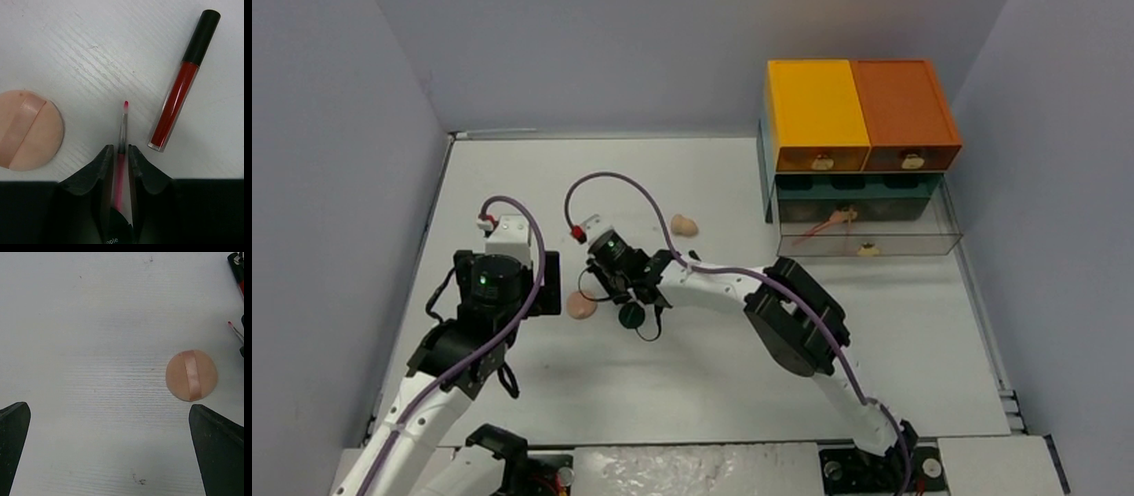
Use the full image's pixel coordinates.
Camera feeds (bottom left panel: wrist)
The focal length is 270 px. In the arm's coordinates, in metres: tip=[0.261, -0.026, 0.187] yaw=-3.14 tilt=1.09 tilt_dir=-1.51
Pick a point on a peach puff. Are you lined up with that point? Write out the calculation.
Peach puff: pixel (192, 375)
Going straight down, the gripper lands at: (131, 422)
Error right in the picture ≈ 0.070 m
Error up in the picture ≈ 0.051 m
Picture right, in the arm's axes = (cos(yaw), sin(yaw)) = (cos(-3.14), sin(-3.14)) = (-1.000, -0.002)
Picture up, in the arm's axes = (-sin(yaw), cos(yaw)) = (0.002, -1.000)
Move = error right · picture right + error up · picture up = 0.070 · (-1.000, -0.002) + 0.051 · (0.002, -1.000) = (-0.070, -0.051) m
Target = tip + move = (0.261, -0.026) + (-0.070, -0.051) = (0.191, -0.077) m
Length of the move = √((-0.070)² + (-0.051)²) = 0.087 m
Lined up (within 0.02 m)? 0.087 ≥ 0.02, so no
